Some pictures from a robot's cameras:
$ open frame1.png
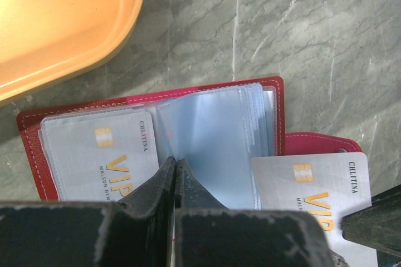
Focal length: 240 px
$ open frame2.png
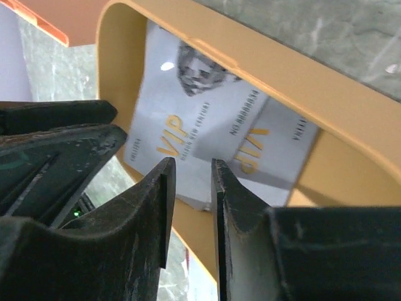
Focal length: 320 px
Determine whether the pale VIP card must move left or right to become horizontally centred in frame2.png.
left
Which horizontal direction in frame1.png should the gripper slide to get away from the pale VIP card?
right
